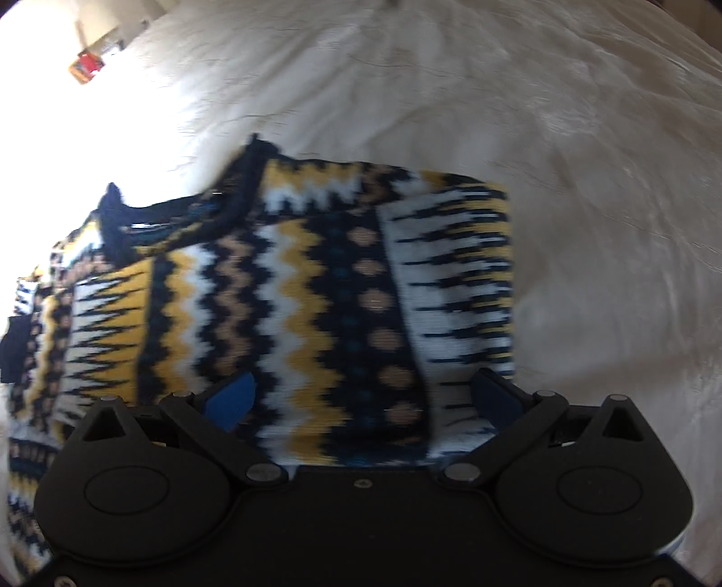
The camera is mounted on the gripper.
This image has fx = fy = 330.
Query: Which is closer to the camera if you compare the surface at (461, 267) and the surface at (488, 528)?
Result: The surface at (488, 528).
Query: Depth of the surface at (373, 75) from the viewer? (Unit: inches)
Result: 9.9 inches.
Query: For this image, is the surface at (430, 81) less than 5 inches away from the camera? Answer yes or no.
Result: No.
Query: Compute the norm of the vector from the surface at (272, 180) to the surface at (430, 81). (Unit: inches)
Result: 6.3 inches.
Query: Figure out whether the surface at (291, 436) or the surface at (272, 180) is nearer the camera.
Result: The surface at (291, 436).
